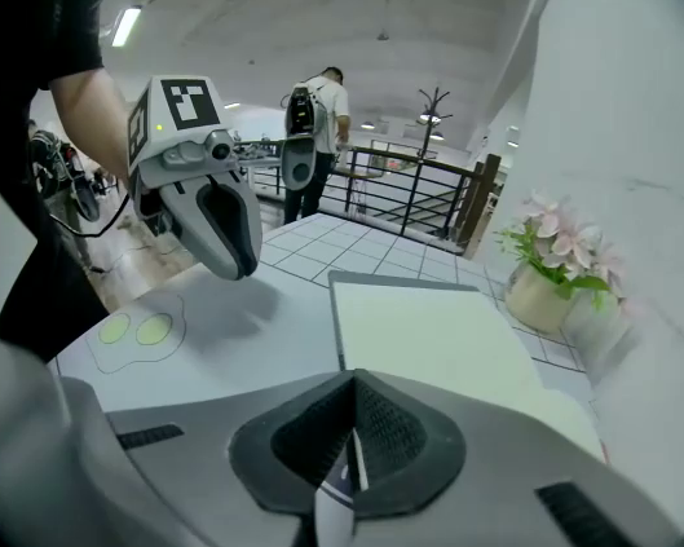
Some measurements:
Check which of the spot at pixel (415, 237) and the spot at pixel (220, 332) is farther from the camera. the spot at pixel (415, 237)
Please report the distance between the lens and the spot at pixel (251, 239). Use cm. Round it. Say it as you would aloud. eighteen centimetres
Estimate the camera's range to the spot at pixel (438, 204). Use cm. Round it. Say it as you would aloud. two hundred forty-two centimetres
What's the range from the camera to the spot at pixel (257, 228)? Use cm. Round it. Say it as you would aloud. twenty centimetres
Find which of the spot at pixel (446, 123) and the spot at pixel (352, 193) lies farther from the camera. the spot at pixel (446, 123)
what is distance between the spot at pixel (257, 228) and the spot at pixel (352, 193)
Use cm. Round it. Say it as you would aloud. two hundred seventy centimetres
